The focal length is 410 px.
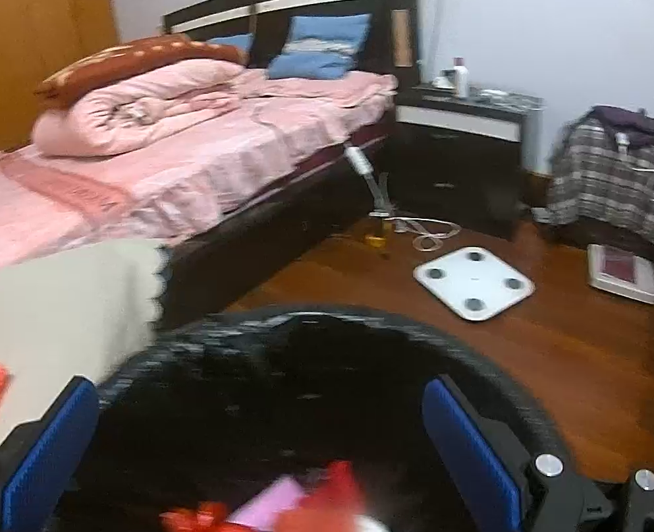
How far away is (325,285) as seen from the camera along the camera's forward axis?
123.6 centimetres

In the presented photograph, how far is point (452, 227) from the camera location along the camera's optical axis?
4.807 ft

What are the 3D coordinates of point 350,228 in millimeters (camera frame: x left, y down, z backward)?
(-90, -141, -1520)

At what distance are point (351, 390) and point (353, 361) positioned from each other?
2.9 cm

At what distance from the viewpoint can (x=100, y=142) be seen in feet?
3.364

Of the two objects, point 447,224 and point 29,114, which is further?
point 29,114

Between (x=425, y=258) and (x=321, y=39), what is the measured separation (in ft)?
3.467

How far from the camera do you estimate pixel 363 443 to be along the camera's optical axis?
13.10 inches

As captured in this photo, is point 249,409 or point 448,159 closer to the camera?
point 249,409

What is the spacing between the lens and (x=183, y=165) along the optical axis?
3.220ft

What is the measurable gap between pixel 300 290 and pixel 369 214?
506mm

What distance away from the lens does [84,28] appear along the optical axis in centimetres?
255.4

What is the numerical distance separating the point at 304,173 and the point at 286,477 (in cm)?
108.5

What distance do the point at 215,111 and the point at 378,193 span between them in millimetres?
662

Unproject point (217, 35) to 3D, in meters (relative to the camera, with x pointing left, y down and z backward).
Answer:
(0.621, -1.417, -2.122)

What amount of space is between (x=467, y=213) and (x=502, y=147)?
11.68 inches

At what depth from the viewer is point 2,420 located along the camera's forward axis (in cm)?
24.7

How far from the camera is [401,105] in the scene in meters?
1.376

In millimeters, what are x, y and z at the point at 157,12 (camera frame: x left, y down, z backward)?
(1195, -1930, -2411)

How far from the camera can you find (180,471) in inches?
11.13

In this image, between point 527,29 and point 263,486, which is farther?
point 527,29

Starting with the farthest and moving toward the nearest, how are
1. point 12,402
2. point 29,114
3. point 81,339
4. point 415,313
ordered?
point 29,114 → point 415,313 → point 81,339 → point 12,402

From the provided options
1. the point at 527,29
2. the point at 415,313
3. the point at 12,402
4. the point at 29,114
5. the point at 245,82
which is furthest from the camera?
the point at 29,114
